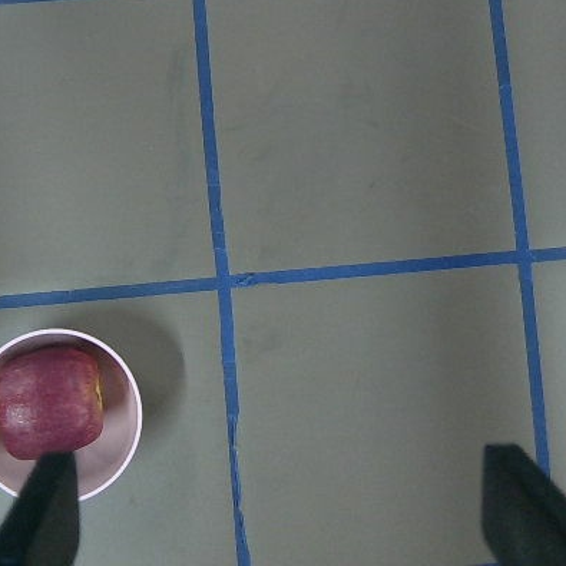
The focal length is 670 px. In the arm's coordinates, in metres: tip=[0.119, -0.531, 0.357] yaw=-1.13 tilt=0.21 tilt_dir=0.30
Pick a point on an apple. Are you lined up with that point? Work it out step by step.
Apple: at (46, 387)
Going straight down, the gripper lands at: (234, 349)
Error right in the picture: about -0.131 m
Error up in the picture: about -0.018 m
Picture right, in the arm's axes = (cos(yaw), sin(yaw)) = (cos(-1.13), sin(-1.13)) = (0.427, -0.904)
Picture up, in the arm's axes = (-sin(yaw), cos(yaw)) = (0.904, 0.427)
Move = error right * picture right + error up * picture up = -0.131 * (0.427, -0.904) + (-0.018) * (0.904, 0.427) = (-0.072, 0.111) m
Target = tip + move = (0.119, -0.531) + (-0.072, 0.111) = (0.047, -0.420) m
Distance to move = sqrt((-0.072)^2 + 0.111^2) = 0.132 m
Lined up (within 0.02 m)? 0.132 >= 0.02, so no
